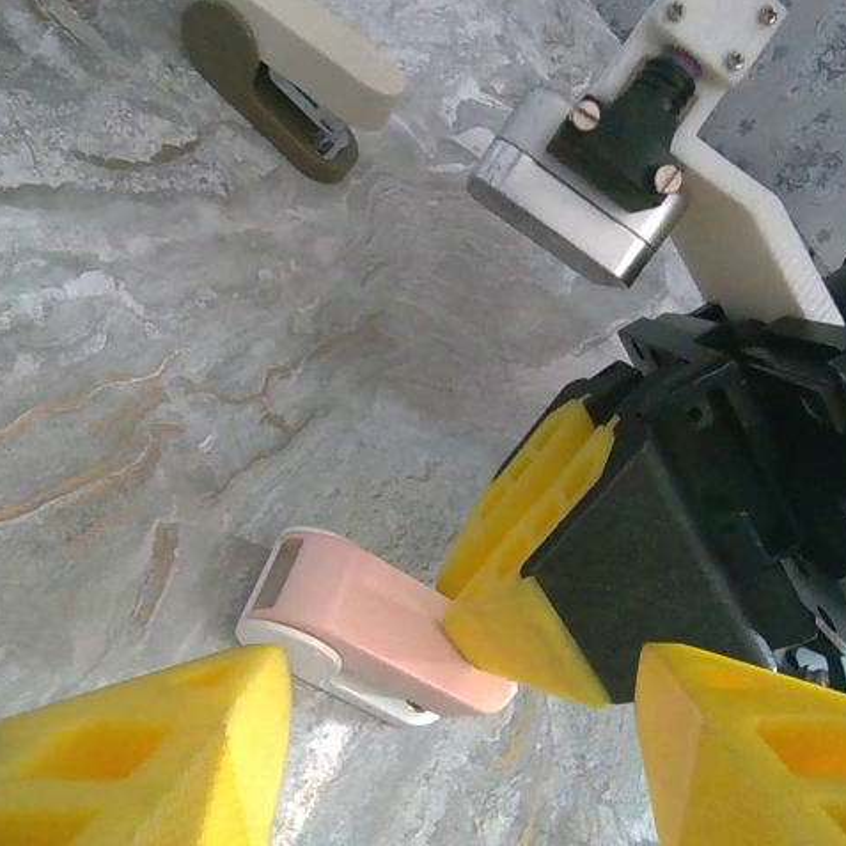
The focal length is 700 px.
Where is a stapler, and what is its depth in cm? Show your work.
Position in the image: (357, 625)
Edges: (260, 574), (502, 708)
Apparent size = √((502 - 260)² + (708 - 574)²) = 277 px
Actual size ≈ 6.7 cm
Depth = focal length · actual size / apparent size = 700 · 6.7 / 277 = 16.9 cm
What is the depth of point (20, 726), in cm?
6.8
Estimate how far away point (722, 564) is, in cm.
13.7
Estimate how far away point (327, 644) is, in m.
0.157
